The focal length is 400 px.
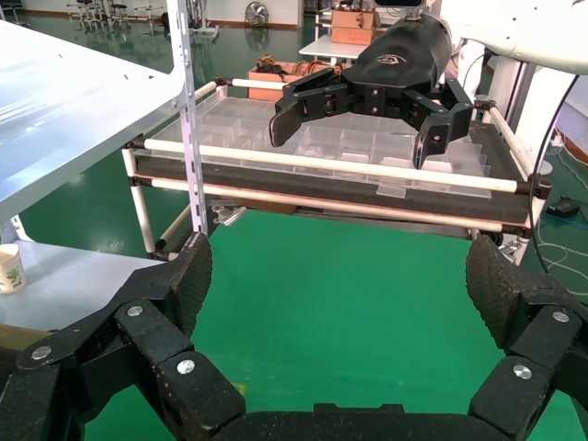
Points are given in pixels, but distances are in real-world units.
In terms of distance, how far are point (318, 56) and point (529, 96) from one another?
220.1cm

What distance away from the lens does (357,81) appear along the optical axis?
12.59 inches

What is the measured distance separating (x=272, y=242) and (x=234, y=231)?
0.08m

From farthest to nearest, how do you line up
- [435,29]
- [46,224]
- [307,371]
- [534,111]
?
[46,224]
[534,111]
[307,371]
[435,29]

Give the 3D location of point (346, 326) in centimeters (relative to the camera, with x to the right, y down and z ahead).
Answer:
(8.2, 16.3, 60.7)

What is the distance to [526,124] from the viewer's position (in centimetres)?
159.5

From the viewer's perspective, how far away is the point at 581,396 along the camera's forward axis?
9.7cm

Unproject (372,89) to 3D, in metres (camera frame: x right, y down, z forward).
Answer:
(0.063, -0.105, 0.318)

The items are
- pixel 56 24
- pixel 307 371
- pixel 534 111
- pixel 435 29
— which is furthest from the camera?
pixel 56 24

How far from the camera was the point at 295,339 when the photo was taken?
1.918 ft

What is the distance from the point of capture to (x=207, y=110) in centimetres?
138.9

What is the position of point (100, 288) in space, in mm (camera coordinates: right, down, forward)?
(-395, 141, 842)

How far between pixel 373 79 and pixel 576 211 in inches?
103.09

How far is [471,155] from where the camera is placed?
108.2 centimetres

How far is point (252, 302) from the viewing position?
0.64 meters

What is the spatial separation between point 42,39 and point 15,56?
0.08 m

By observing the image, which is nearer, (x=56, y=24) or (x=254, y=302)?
(x=254, y=302)

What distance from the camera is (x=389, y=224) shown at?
3.456 ft

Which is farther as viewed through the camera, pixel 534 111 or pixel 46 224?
pixel 46 224

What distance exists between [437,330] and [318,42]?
3563 millimetres

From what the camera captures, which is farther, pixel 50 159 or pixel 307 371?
pixel 307 371

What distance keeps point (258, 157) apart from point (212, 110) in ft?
1.48

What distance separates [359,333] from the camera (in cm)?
59.8
